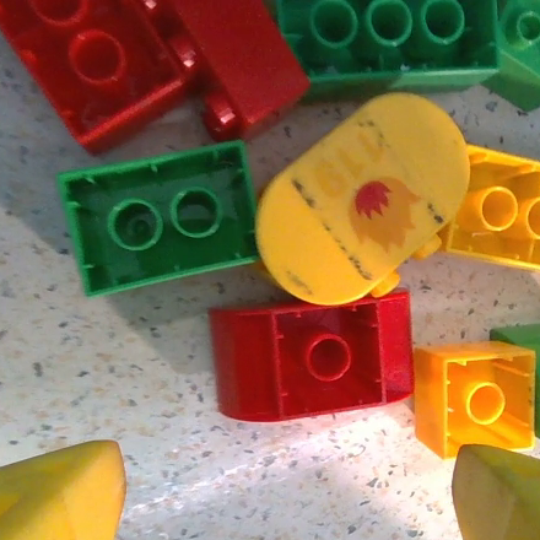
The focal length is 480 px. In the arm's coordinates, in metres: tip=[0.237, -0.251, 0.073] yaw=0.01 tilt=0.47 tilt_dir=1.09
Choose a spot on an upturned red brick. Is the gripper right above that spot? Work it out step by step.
Upturned red brick: pixel (312, 356)
Spot straight below the gripper: (254, 408)
Gap right in the picture ≈ 0.017 m
Gap up in the picture ≈ 0.014 m
Picture right, in the arm's axes = (cos(yaw), sin(yaw)) = (cos(0.01), sin(0.01)) = (1.000, 0.010)
Picture up, in the arm's axes = (-sin(yaw), cos(yaw)) = (-0.010, 1.000)
Move = gap right * picture right + gap up * picture up = 0.017 * (1.000, 0.010) + 0.014 * (-0.010, 1.000) = (0.017, 0.014) m
Goal = tip + move = (0.237, -0.251) + (0.017, 0.014) = (0.254, -0.237) m
Length of the move = sqrt(0.017^2 + 0.014^2) = 0.022 m
Lined up (within 0.02 m)? 0.022 >= 0.02, so no
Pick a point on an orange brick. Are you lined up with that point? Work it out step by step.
Orange brick: pixel (475, 395)
Spot straight below the gripper: (254, 408)
Gap right in the picture ≈ 0.070 m
Gap up in the picture ≈ -0.001 m
Picture right, in the arm's axes = (cos(yaw), sin(yaw)) = (cos(0.01), sin(0.01)) = (1.000, 0.010)
Picture up, in the arm's axes = (-sin(yaw), cos(yaw)) = (-0.010, 1.000)
Move = gap right * picture right + gap up * picture up = 0.070 * (1.000, 0.010) + (-0.001) * (-0.010, 1.000) = (0.070, 0.000) m
Goal = tip + move = (0.237, -0.251) + (0.070, 0.000) = (0.307, -0.251) m
Length of the move = sqrt(0.070^2 + 0.000^2) = 0.070 m
Lined up (within 0.02 m)? 0.070 >= 0.02, so no
